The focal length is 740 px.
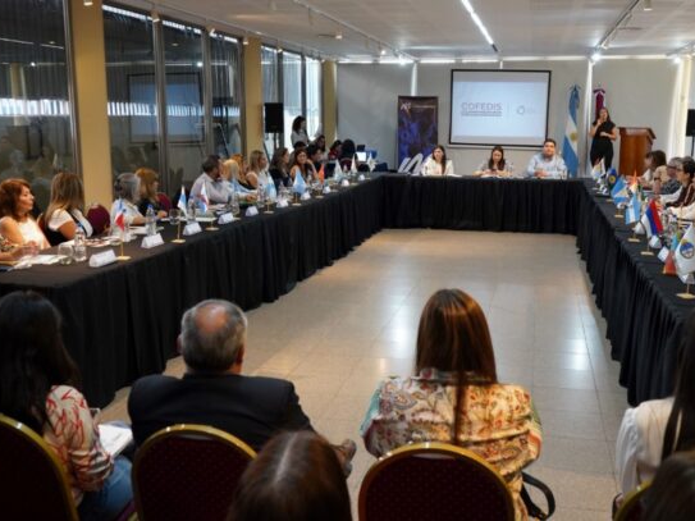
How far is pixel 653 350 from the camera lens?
3.31m

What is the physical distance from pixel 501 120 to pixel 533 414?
13670 millimetres

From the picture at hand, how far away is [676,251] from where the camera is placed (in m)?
3.62

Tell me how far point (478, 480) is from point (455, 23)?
8.75 meters

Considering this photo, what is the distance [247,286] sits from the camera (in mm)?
5584

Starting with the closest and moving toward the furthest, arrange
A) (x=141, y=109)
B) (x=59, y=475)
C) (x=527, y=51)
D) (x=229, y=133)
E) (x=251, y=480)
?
(x=251, y=480) < (x=59, y=475) < (x=141, y=109) < (x=229, y=133) < (x=527, y=51)

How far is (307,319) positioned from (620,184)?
363 centimetres

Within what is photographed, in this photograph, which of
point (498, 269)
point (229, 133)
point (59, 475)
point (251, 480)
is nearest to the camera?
point (251, 480)

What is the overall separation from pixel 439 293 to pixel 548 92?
1370cm

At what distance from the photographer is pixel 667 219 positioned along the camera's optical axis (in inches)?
201

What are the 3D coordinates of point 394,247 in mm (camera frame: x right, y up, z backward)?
(544, 146, -8436)

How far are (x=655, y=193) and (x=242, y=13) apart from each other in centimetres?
509

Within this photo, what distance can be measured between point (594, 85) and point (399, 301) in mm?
10351

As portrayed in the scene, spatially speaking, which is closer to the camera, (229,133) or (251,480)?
(251,480)

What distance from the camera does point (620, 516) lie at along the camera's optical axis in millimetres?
1417

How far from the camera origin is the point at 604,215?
6280 mm

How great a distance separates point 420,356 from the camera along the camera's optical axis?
1831 millimetres

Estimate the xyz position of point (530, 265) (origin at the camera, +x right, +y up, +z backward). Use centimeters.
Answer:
(184, -5, -735)

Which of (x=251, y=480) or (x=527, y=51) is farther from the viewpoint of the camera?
(x=527, y=51)

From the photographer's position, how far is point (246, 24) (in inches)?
389

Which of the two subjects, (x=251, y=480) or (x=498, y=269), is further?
(x=498, y=269)

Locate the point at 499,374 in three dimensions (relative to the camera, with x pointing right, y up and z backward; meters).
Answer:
(0.88, -0.65, -4.21)

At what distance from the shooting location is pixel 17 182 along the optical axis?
4.45 metres
